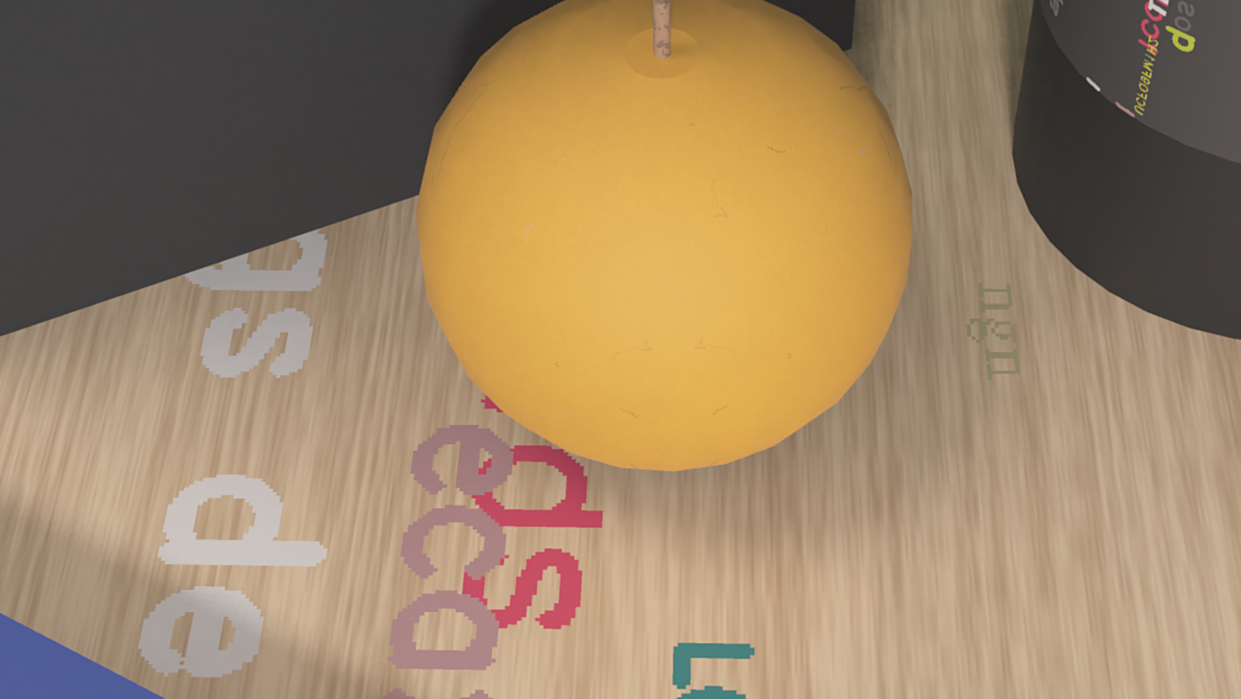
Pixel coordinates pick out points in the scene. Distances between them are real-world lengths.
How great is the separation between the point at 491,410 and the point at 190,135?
0.225 feet

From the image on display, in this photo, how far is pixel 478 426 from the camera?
36.5 cm

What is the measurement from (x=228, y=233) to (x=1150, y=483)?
0.540 ft

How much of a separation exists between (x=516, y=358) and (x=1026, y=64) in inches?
4.79

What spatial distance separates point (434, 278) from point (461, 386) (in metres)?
0.044

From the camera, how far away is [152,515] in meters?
0.354

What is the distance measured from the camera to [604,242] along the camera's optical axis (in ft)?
1.009

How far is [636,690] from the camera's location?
1.084 feet

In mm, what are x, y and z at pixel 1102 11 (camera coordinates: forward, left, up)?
(346, -77, 54)

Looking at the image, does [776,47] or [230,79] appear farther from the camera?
[230,79]

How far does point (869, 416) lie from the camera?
0.364 metres

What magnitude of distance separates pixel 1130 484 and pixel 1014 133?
0.080 metres

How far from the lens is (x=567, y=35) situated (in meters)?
0.324

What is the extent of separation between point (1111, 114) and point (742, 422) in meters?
0.086

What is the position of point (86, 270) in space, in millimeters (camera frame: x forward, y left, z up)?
(379, 93, 14)

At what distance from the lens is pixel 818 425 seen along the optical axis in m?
0.363

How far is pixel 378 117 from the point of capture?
38.3 cm

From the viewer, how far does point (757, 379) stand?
317 mm

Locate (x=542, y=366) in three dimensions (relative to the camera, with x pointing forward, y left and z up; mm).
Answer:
(318, 11, -3)

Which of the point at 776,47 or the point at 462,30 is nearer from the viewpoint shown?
the point at 776,47
